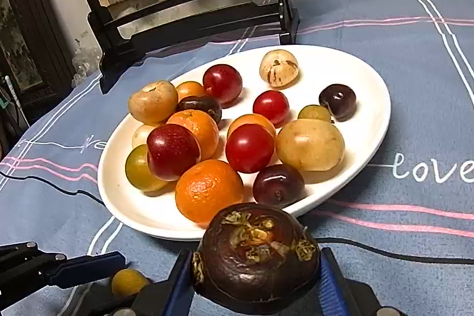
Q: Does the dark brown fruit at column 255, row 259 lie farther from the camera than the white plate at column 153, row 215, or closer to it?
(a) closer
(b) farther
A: (a) closer
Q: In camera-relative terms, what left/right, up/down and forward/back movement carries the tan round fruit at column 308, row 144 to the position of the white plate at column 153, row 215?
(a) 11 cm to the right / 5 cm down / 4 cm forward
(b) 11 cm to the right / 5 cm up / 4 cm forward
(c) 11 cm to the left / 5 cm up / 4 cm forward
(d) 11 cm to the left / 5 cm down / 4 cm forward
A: (d) 11 cm to the left / 5 cm down / 4 cm forward
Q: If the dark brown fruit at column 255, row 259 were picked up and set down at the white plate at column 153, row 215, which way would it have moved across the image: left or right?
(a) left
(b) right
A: (a) left
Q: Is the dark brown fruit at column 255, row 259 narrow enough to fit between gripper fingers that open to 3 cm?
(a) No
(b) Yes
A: (a) No
